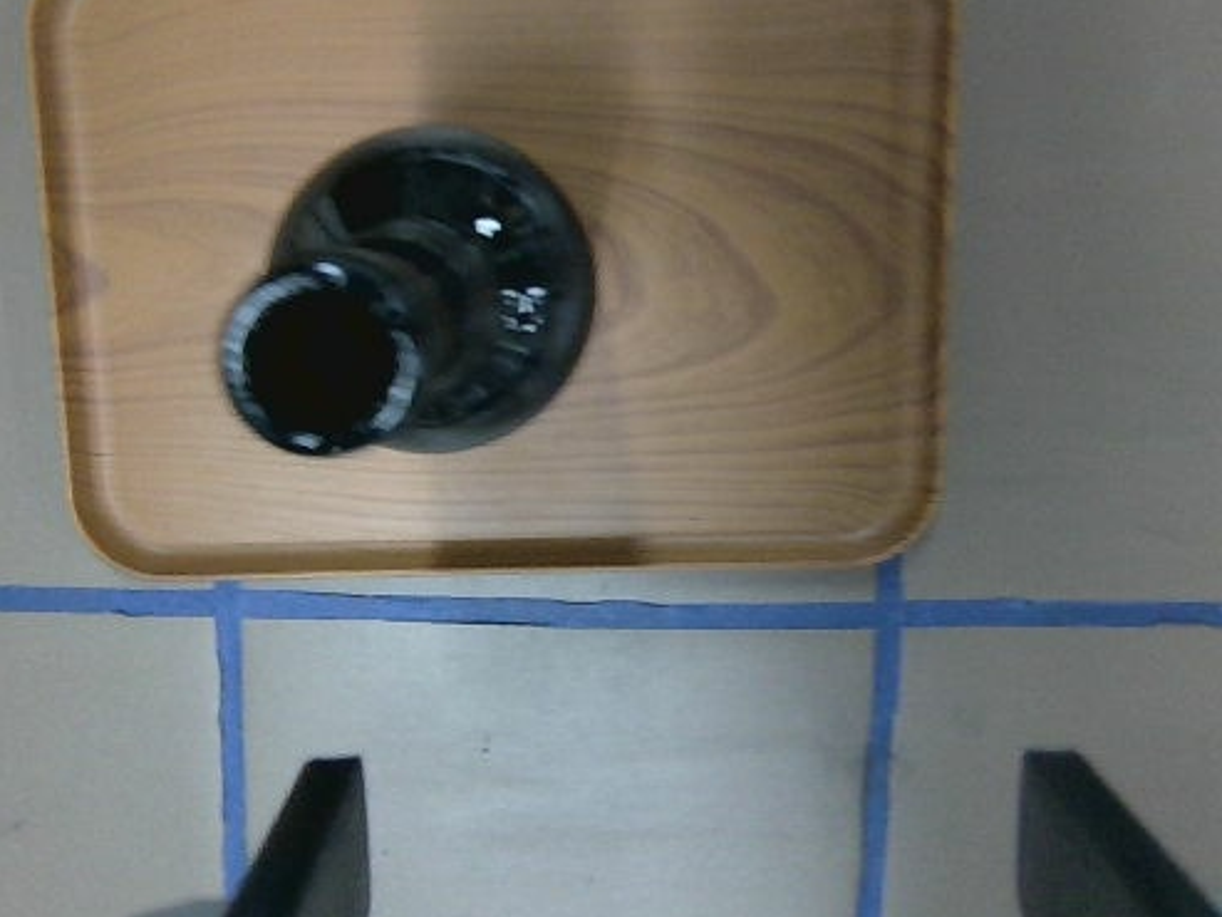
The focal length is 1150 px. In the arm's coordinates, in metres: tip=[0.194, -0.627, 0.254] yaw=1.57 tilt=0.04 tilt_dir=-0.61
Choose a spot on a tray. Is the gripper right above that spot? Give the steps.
Tray: at (729, 85)
Where the gripper would land: (648, 437)
Offset right in the picture ≈ 0.029 m
Offset up in the picture ≈ 0.123 m
Picture right, in the arm's axes = (cos(yaw), sin(yaw)) = (cos(1.57), sin(1.57)) = (0.001, 1.000)
Picture up, in the arm's axes = (-sin(yaw), cos(yaw)) = (-1.000, 0.001)
Move = offset right · picture right + offset up · picture up = 0.029 · (0.001, 1.000) + 0.123 · (-1.000, 0.001) = (-0.123, 0.029) m
Goal = tip + move = (0.194, -0.627) + (-0.123, 0.029) = (0.071, -0.598) m
Distance to move = √((-0.123)² + 0.029²) = 0.126 m
Lined up (within 0.02 m)? 0.126 ≥ 0.02, so no
